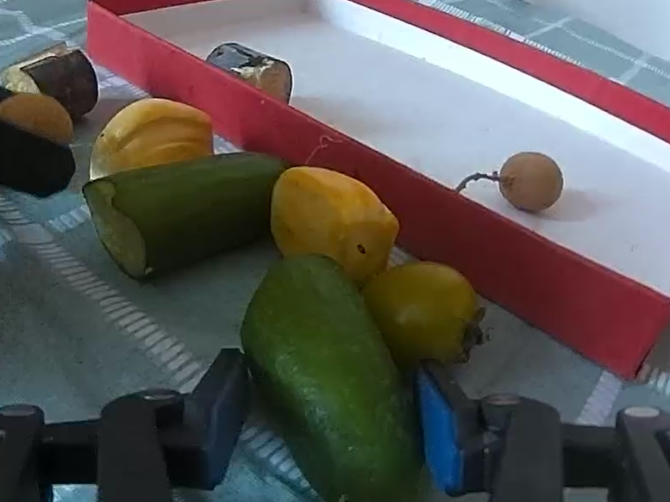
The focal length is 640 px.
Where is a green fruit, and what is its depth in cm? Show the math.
Position in the image: (328, 377)
Opposite edges: (276, 423), (395, 367)
Size in pixels = sqrt((395 - 276)**2 + (423 - 367)**2) = 132 px
Physical size ~ 2.8 cm
Distance = focal length * physical size / size in pixels = 640 * 2.8 / 132 = 13.6 cm
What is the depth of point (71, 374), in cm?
16.0
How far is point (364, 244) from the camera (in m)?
0.179
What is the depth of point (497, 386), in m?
0.185
